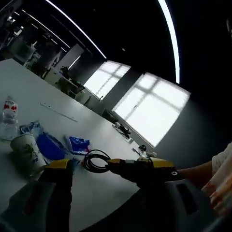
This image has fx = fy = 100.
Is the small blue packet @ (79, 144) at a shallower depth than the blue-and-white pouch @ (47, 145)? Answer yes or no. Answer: no
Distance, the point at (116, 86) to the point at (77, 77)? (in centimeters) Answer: about 285 cm
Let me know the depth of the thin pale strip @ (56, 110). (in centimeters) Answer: about 54 cm
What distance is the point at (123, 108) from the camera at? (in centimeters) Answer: about 317 cm
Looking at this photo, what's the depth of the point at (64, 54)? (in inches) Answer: about 168 in
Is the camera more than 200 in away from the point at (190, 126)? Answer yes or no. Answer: no
